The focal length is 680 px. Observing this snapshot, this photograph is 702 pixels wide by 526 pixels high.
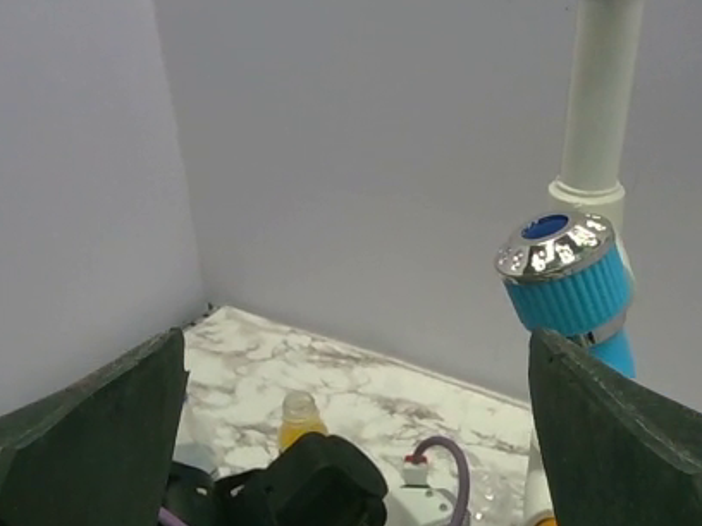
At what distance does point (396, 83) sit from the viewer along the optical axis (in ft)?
2.62

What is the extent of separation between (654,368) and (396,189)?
379 millimetres

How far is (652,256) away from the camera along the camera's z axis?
71.8cm

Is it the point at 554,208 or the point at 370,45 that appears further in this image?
the point at 370,45

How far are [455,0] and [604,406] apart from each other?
69.7 cm

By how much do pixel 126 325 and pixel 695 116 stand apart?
80.9 centimetres

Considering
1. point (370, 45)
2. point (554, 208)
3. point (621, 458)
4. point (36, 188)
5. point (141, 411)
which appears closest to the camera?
point (621, 458)

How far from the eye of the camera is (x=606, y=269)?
0.645 feet

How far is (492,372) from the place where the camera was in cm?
90.5

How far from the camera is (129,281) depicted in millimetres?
1011

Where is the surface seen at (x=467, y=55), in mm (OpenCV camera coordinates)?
(128, -229, 737)

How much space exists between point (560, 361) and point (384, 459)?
72.2 cm

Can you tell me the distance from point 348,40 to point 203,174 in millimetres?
347

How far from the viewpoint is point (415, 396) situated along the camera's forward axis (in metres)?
0.91

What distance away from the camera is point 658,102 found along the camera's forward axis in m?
0.65

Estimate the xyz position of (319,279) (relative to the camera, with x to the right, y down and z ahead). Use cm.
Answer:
(-4.6, 2.4, 100.6)

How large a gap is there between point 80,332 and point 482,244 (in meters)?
0.56

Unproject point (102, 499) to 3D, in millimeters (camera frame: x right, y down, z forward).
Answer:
(-39, 37, 107)

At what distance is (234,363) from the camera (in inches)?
38.99

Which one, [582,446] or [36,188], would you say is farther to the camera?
[36,188]

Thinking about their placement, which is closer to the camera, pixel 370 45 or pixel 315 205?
pixel 370 45

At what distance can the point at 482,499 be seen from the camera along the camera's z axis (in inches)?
29.39

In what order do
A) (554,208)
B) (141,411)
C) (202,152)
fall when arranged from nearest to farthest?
(141,411), (554,208), (202,152)
